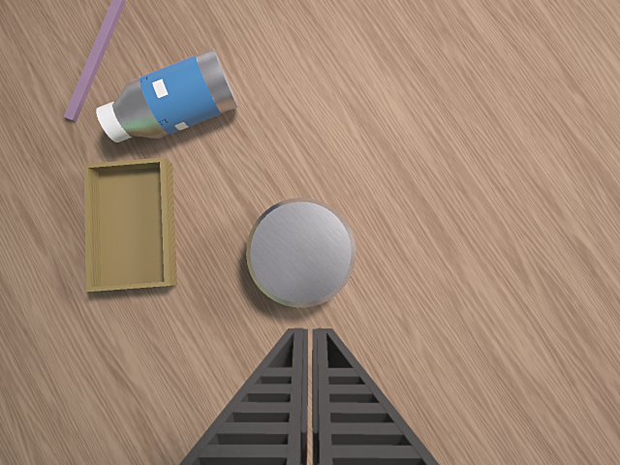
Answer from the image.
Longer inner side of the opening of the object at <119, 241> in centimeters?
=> 9.9
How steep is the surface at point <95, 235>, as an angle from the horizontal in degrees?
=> 88
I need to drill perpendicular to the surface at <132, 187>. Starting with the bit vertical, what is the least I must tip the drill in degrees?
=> 0
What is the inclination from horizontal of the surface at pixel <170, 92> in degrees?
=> 18
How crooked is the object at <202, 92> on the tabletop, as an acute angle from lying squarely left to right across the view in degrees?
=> 22
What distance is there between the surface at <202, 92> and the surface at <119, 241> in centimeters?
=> 14.5
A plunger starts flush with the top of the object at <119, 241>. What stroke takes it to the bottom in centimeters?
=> 1.5
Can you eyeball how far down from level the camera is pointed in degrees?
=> 84
